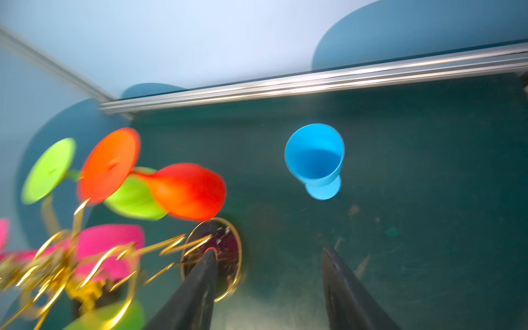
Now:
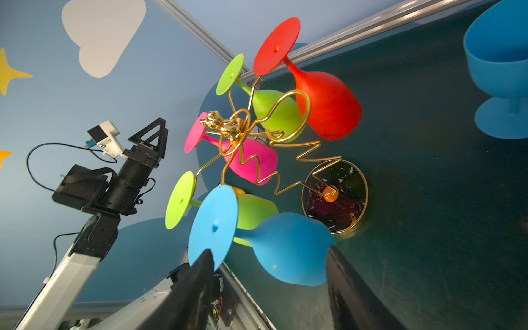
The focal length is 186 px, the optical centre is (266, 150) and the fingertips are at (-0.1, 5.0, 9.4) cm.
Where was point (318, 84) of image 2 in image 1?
[177, 181]
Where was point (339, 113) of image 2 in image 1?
[203, 204]
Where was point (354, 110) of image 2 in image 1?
[218, 192]
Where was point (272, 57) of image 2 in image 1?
[107, 177]
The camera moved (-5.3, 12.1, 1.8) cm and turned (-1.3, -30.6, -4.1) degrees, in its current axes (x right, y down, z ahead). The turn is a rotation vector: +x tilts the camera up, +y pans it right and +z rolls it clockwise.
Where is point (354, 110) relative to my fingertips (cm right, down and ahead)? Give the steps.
Match in image 1: (218, 192)
Lens distortion: small, but non-square pixels can throw off triangulation
Estimated depth ≈ 29.0 cm
Right of the camera ≈ 13.7 cm
Down from the camera ≈ -5.8 cm
Offset = (right, down, depth) − fingertips = (13.7, -5.8, 29.0) − (-0.1, 5.0, 9.4) = (13.8, -10.8, 19.6) cm
Would the fingertips close on that exact spot? no
